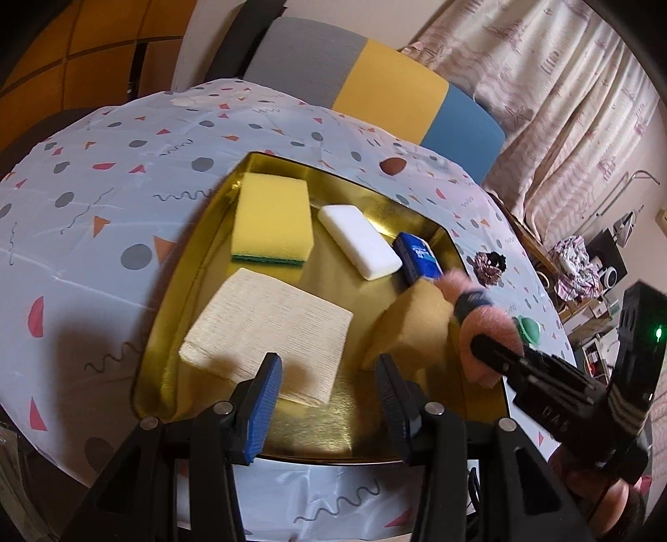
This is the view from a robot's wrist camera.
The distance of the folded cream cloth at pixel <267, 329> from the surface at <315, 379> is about 2 inches.
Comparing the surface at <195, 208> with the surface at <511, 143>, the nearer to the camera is the surface at <195, 208>.
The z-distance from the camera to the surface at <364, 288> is 10 inches.
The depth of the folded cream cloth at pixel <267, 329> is 7 inches.
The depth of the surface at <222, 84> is 22 inches.
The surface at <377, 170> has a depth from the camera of 23 inches.
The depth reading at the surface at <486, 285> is 17 inches.
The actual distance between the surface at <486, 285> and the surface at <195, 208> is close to 19 inches.
